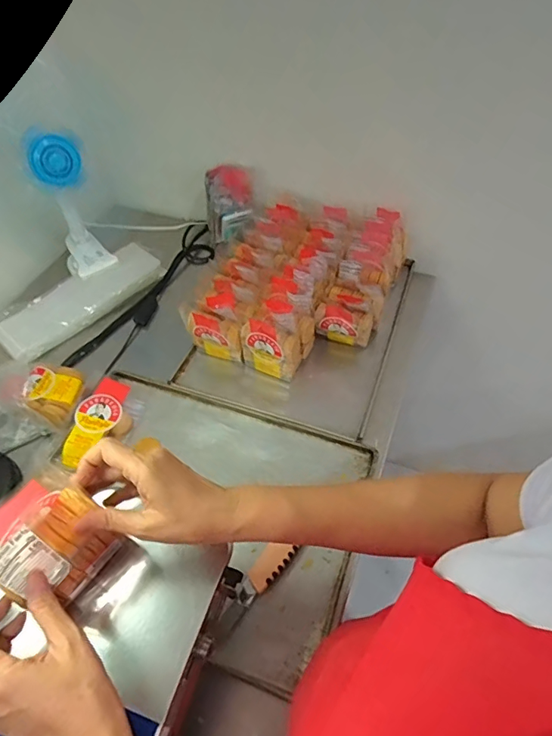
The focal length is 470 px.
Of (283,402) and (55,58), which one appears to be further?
(55,58)

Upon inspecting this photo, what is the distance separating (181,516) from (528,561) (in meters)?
0.240

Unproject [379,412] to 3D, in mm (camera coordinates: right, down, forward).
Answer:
(159, 67, 714)

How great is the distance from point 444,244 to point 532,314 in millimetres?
207

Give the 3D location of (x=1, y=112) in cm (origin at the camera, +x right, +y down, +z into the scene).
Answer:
(-53.7, -50.1, 91.7)

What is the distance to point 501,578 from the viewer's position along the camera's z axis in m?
0.241

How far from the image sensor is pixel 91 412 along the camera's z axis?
2.216 feet

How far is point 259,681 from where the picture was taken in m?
0.501

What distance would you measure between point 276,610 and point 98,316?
571 millimetres

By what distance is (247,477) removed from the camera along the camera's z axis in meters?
0.658

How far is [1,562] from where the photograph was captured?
31.7 cm

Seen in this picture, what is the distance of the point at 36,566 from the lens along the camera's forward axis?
345 mm

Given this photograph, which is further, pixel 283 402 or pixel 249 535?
pixel 283 402

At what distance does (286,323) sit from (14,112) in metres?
0.729

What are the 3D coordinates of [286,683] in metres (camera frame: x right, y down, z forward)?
(0.011, 0.337, 0.499)

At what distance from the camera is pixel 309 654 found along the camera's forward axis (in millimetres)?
516

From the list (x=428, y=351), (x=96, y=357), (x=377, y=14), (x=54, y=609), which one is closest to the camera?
(x=54, y=609)

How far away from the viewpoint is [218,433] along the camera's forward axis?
2.277ft

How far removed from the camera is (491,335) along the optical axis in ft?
3.110

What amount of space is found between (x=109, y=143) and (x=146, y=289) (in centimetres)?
37.9

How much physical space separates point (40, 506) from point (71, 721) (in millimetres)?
149

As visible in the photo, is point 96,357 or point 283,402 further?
point 96,357

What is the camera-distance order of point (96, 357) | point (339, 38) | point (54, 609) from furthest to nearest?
point (96, 357), point (339, 38), point (54, 609)
